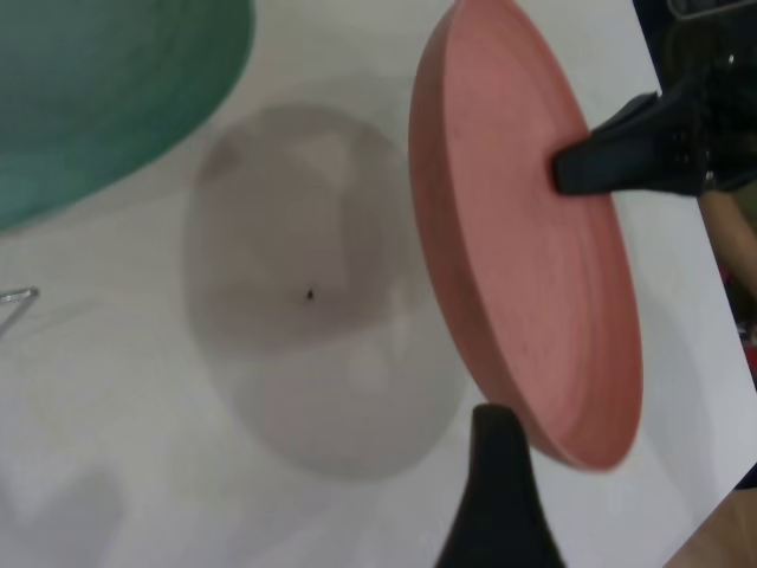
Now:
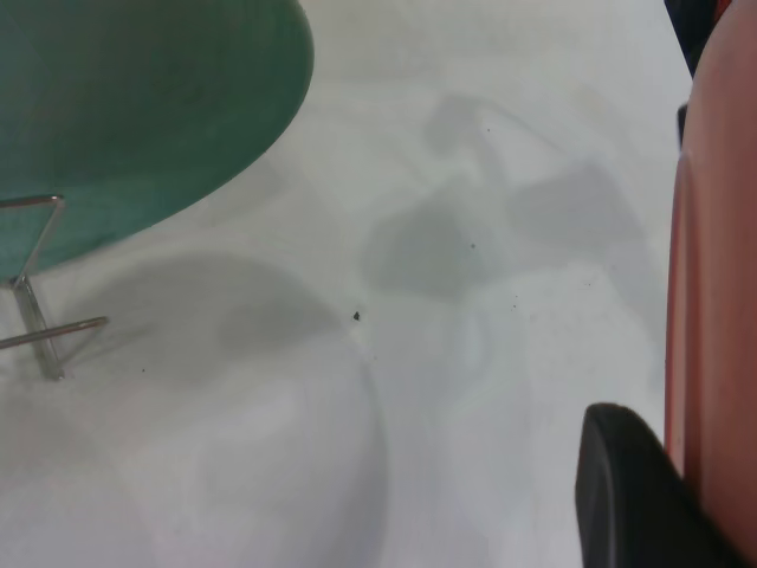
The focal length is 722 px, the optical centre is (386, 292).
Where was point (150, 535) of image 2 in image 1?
[92, 513]
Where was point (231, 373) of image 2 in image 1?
[178, 347]
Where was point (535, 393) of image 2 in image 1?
hidden
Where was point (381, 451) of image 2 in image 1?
[334, 427]
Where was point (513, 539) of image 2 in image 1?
hidden
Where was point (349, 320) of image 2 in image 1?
[303, 294]
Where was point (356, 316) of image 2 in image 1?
[309, 296]
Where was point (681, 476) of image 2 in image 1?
on the gripper
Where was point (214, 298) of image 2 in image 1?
[161, 270]
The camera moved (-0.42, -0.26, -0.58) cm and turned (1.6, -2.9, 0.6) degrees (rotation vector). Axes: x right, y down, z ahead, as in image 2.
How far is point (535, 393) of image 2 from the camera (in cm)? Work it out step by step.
In image 1: hidden, so can't triangulate
Depth: about 45.8 cm
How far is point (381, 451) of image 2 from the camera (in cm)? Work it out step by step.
In image 1: (334, 427)
Lens distortion: small
Corrected for the turn = (334, 427) rotated by (-1.6, 2.9, -0.6) degrees = (372, 448)
Shift in x = 372 - 381 = -9 px, too small to triangulate
Depth: about 37.3 cm
